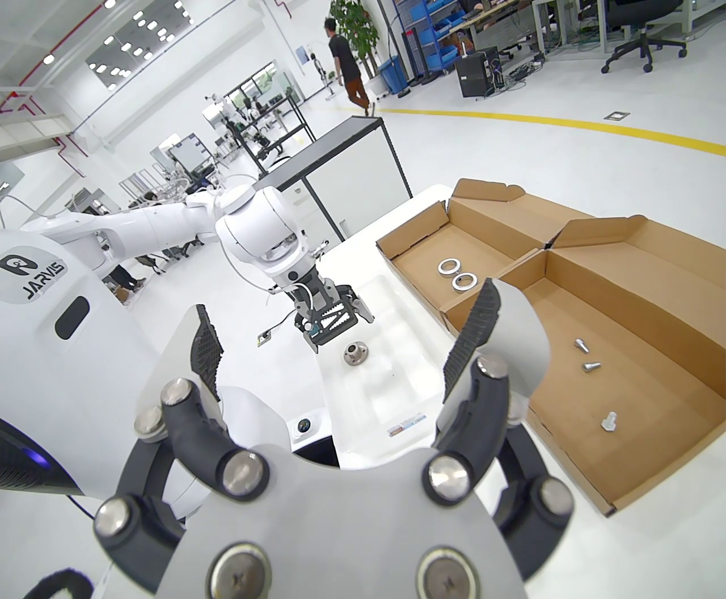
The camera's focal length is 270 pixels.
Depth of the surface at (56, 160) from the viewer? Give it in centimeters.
I'd say 445.3 cm.
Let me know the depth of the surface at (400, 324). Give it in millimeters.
Around 595 mm.
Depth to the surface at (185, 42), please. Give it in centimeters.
Approximately 407.9 cm.
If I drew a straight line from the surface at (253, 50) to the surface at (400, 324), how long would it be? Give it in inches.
Around 225.5 in.
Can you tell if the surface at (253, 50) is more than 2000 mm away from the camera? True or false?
True.
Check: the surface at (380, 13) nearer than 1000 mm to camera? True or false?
False.
